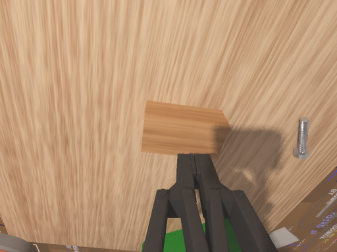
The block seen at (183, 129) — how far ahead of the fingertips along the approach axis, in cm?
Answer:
That'd be 3.0 cm.
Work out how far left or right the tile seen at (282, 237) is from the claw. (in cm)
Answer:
Around 17.9 cm right.
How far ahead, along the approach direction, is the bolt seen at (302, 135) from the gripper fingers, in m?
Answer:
0.053 m from the fingertips.
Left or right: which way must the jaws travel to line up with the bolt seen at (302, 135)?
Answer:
Right!
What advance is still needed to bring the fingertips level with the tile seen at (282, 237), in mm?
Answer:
The tile seen at (282, 237): 66 mm.
